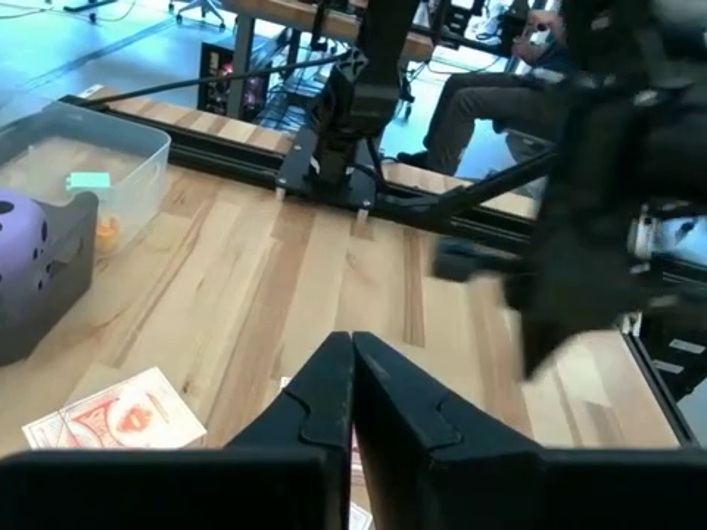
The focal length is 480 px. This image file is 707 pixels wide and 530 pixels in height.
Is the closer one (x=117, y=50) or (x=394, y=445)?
(x=394, y=445)

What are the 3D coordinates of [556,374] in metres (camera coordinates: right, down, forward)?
(0.191, 0.104, 0.468)

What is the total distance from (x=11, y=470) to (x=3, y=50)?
3755 millimetres

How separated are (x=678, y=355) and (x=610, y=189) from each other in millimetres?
518

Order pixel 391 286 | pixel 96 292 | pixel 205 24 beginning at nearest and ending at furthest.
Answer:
pixel 96 292 → pixel 391 286 → pixel 205 24

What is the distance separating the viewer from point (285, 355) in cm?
39.8

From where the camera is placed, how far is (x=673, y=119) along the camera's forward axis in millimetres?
271

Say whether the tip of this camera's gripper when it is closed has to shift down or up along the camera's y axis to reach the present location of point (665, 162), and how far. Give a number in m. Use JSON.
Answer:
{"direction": "up", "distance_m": 0.076}

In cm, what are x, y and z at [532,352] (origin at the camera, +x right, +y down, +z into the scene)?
(13.6, 6.7, 37.6)

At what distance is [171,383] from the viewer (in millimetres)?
347

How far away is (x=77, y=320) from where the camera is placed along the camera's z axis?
0.368 m

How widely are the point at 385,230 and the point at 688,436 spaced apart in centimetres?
36.0

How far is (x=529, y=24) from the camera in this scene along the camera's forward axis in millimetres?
1690

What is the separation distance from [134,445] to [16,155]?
412 millimetres

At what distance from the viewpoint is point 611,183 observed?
0.297 metres

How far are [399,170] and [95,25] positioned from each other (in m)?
3.827

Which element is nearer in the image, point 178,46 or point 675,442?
point 675,442

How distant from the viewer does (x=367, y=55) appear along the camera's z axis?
0.503 metres

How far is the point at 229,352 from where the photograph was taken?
0.385 meters

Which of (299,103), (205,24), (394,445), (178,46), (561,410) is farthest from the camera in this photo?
(205,24)

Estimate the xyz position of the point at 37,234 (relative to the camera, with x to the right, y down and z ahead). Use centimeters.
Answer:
(-23.1, -2.2, 32.8)

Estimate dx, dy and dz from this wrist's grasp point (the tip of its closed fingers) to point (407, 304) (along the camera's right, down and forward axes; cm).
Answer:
(5.3, 2.0, 38.6)

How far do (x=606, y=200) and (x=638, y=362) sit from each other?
296 mm

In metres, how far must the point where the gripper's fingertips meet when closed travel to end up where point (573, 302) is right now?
0.239

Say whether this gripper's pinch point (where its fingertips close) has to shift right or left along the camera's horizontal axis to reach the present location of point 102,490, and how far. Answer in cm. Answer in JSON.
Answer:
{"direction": "left", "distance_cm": 1.9}

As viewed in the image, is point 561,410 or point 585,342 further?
point 585,342

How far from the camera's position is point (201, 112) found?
74.1 cm
